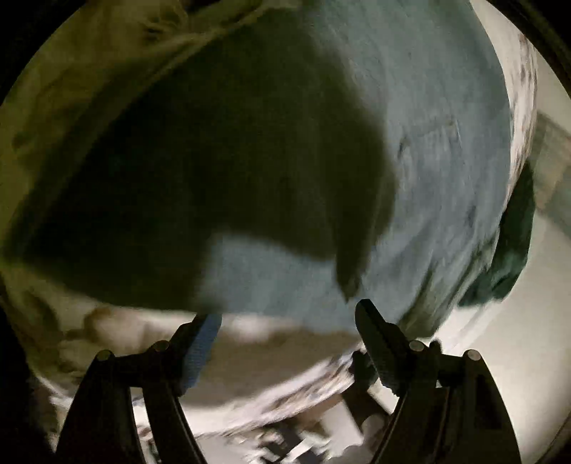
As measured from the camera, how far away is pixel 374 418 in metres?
0.191

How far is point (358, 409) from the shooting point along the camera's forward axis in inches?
8.18

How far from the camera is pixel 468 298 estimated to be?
43.33 inches

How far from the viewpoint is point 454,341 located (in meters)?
1.195

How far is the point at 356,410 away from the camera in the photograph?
208mm

